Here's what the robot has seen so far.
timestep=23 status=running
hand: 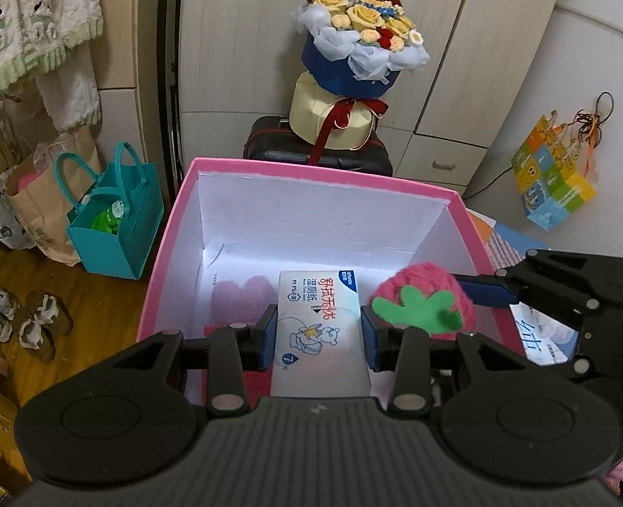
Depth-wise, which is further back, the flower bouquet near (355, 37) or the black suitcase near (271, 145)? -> black suitcase
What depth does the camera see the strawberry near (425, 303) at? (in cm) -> 15.2
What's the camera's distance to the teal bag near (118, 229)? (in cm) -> 62.3
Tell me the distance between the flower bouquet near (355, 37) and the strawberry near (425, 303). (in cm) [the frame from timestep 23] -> 45.7
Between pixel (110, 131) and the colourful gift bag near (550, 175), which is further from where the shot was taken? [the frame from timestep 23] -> pixel (110, 131)
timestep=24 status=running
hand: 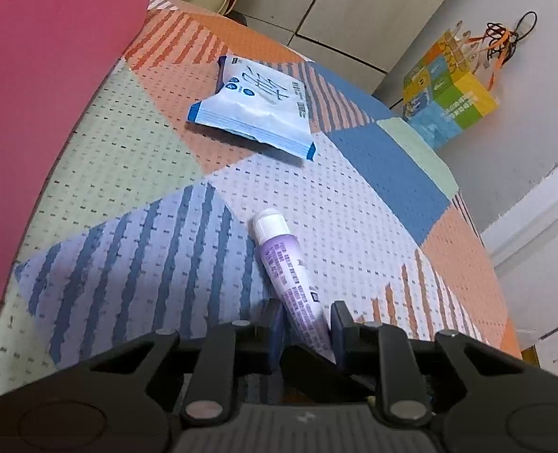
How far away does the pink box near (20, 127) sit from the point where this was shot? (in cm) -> 9.9
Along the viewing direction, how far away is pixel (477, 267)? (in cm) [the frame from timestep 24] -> 29.3
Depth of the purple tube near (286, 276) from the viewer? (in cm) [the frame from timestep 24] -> 15.6
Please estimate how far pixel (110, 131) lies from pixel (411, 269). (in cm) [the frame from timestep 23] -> 107.0
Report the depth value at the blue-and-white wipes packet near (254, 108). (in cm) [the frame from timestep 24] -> 21.0
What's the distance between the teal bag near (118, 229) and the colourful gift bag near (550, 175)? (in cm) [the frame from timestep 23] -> 106.6
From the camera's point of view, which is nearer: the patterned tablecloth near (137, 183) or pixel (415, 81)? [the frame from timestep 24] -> patterned tablecloth near (137, 183)
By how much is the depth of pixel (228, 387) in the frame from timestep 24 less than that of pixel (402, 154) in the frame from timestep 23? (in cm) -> 89.0
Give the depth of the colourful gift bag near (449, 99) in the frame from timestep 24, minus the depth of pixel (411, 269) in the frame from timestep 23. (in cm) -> 44.2
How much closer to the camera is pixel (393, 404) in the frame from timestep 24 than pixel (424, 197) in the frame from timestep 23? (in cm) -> 16.9
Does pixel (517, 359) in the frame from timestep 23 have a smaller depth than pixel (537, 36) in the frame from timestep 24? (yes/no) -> Yes
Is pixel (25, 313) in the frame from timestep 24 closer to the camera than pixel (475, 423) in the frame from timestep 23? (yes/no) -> No
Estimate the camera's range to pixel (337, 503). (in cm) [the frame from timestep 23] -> 3.7
